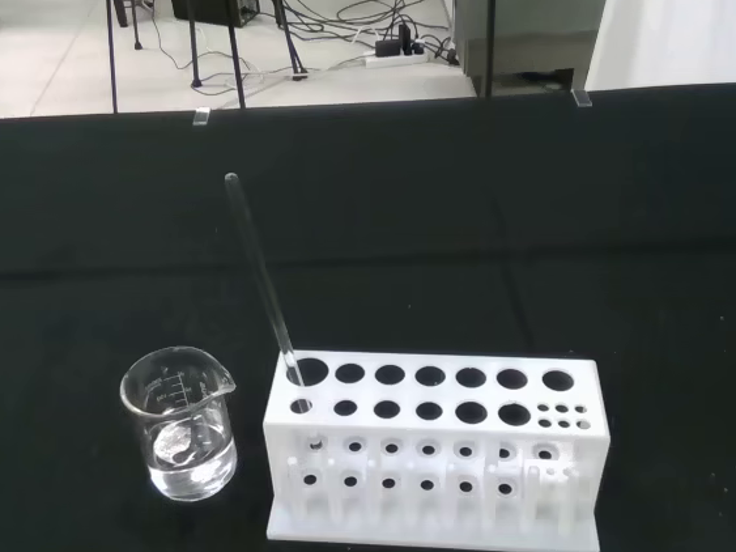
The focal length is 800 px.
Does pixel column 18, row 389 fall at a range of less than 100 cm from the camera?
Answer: yes
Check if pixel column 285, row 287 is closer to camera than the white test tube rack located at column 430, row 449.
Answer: no
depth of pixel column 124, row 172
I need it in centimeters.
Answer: ~95 cm
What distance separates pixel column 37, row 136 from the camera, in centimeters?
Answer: ~102 cm
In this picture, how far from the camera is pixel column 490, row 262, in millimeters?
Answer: ~798 mm
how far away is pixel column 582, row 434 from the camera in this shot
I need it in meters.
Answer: ~0.51 m
